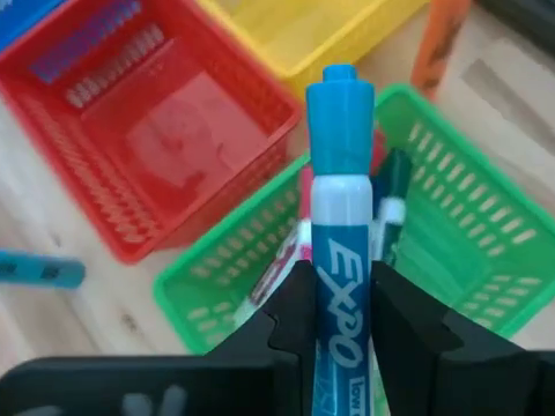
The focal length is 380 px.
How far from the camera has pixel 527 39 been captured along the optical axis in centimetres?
22.6

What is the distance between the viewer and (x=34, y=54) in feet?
0.745

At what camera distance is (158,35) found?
264 mm

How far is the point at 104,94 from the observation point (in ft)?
0.880

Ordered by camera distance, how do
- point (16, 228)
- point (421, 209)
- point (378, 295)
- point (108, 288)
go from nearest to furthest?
1. point (378, 295)
2. point (421, 209)
3. point (108, 288)
4. point (16, 228)

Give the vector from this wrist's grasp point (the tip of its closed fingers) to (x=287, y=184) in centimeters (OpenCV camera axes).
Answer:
(-1.4, -3.0, 6.5)

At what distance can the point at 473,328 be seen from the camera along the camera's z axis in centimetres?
6.3

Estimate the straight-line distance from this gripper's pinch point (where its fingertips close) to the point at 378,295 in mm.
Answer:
23

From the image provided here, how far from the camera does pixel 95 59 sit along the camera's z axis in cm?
25.1

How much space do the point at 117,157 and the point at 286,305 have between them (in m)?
0.215

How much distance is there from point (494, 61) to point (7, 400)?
274 millimetres

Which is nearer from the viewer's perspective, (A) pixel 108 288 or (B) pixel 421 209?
(B) pixel 421 209

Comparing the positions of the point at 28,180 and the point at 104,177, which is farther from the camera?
the point at 28,180

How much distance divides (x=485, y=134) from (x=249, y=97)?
144 mm

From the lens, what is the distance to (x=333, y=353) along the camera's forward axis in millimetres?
90

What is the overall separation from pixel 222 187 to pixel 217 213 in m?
0.033

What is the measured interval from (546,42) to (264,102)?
0.585 ft

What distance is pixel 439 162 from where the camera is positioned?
0.179 m

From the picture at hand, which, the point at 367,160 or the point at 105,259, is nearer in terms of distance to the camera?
the point at 367,160

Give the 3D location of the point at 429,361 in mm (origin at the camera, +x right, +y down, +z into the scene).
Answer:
(25, 25, 60)

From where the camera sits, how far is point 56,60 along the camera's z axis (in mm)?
236

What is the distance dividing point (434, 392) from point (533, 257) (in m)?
0.136

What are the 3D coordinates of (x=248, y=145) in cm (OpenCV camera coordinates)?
(-1.8, -4.0, 24.0)

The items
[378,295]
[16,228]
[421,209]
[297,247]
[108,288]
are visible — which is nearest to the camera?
[378,295]

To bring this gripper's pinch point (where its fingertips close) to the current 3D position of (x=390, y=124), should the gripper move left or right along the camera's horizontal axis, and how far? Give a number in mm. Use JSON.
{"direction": "right", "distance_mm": 38}

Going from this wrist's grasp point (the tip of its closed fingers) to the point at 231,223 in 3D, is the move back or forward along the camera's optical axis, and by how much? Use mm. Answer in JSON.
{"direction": "forward", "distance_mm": 61}

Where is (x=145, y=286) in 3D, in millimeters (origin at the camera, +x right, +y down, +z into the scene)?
(-80, 47, 233)
